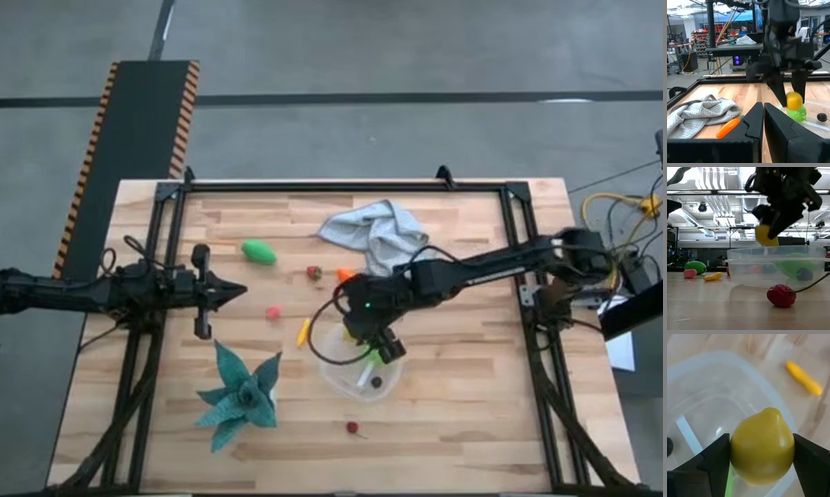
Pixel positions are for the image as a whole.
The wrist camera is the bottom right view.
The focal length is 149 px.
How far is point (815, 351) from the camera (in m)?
0.227
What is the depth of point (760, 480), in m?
0.094
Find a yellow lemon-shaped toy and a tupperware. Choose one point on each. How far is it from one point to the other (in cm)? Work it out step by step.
Yellow lemon-shaped toy: at (762, 445), depth ≈ 8.9 cm
Tupperware: at (692, 398), depth ≈ 19.4 cm
Gap across the image ≈ 9.2 cm
Depth gap = 19.4 − 8.9 = 10.5 cm
Distance = √(gap across the image² + depth gap²) = √(9.2² + 10.5²) = 14.0 cm
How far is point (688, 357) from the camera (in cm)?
20.8
